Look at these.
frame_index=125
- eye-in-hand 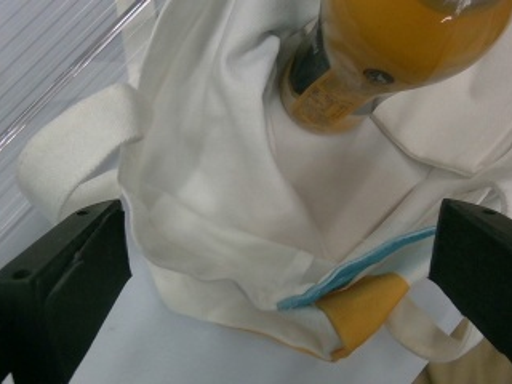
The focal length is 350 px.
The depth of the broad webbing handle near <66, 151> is 11.5 cm.
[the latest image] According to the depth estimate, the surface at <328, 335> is 15.9 cm from the camera.
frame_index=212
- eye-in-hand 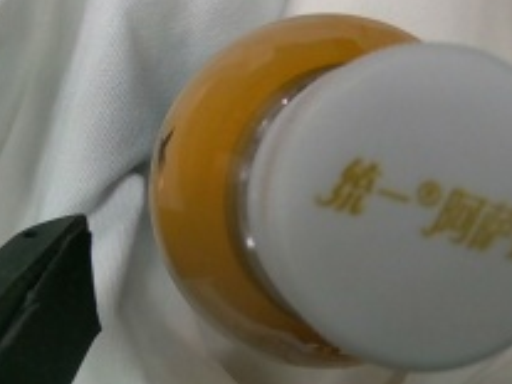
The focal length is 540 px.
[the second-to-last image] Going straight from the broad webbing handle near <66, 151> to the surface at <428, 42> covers 11.9 cm.
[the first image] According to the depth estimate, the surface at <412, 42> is 10.3 cm from the camera.
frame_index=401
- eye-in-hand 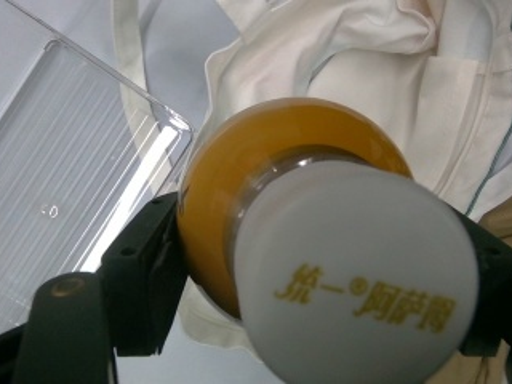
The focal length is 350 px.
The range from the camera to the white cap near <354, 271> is 5.2 cm.
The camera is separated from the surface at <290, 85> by 24.3 cm.
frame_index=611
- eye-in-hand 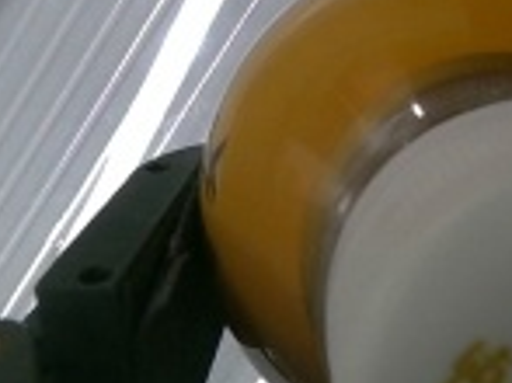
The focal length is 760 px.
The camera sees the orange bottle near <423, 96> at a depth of 7.1 cm.
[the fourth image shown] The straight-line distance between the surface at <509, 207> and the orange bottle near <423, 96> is 2.6 cm.
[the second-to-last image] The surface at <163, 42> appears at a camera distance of 29.9 cm.
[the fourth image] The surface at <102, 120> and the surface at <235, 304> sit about 16.0 cm from each other.
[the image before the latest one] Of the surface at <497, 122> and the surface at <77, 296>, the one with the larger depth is the surface at <497, 122>.
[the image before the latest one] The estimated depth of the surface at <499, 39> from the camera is 24.1 cm.
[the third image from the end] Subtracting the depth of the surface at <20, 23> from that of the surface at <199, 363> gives 4.0 cm.
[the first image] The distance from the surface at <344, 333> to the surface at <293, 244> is 5.0 cm.
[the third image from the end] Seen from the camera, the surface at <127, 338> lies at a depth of 14.0 cm.
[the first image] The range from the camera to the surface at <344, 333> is 15.6 cm.
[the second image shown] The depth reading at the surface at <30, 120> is 16.8 cm.
